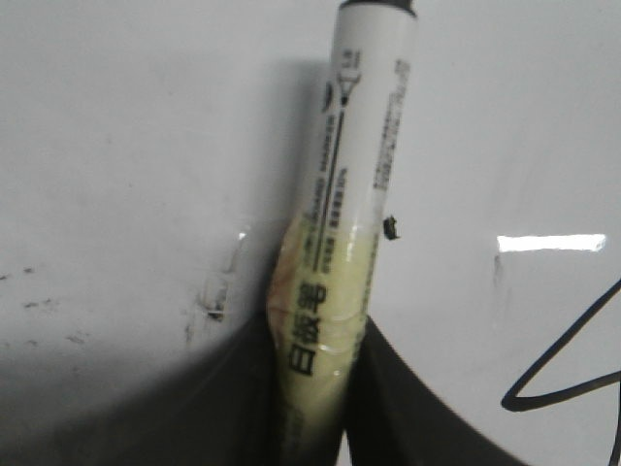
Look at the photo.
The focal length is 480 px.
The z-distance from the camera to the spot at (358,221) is 94 millimetres.
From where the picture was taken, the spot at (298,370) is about 95 millimetres away.
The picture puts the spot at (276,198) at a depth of 124 millimetres.
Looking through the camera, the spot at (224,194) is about 121 millimetres away.
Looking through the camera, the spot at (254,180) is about 122 millimetres away.
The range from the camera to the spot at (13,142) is 109 millimetres.
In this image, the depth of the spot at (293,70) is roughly 121 millimetres.
